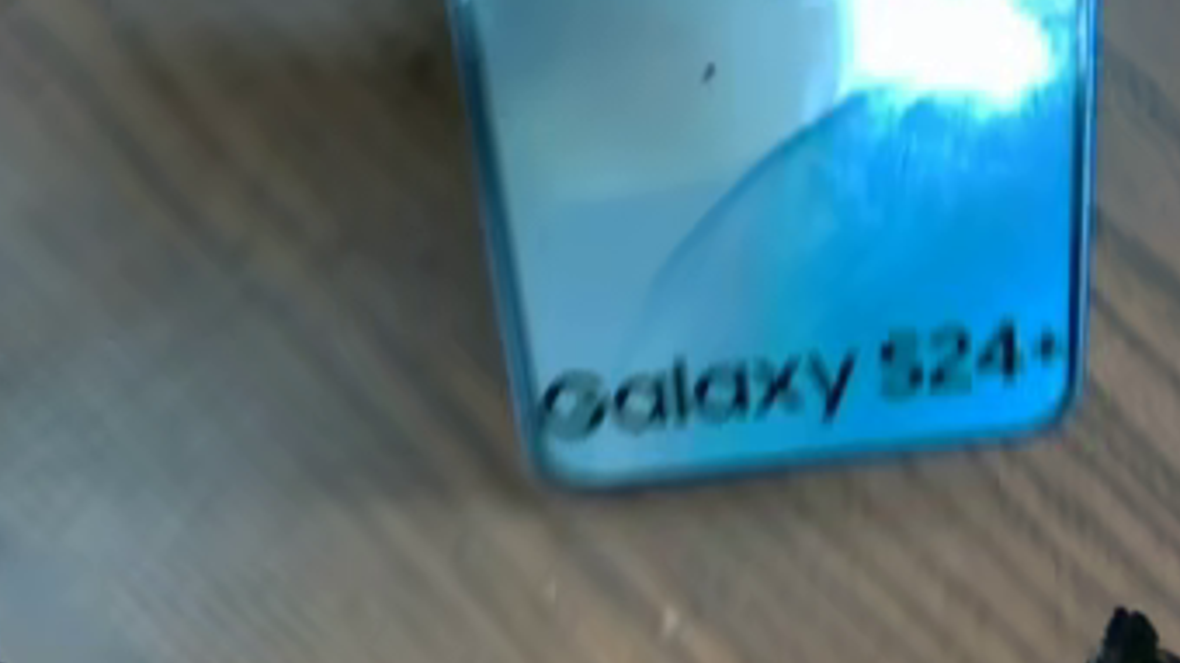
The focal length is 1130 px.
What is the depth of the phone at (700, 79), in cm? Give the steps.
Real size ≈ 7.7 cm
Endpoints: (463, 79), (1091, 79)
Size in pixels = 1091 − 463 = 628 px
Distance from the camera = focal length × real size / size in pixels = 1130 × 7.7 / 628 = 13.9 cm
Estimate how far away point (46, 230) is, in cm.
15.2
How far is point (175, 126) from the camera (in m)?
0.147
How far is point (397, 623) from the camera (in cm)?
17.6
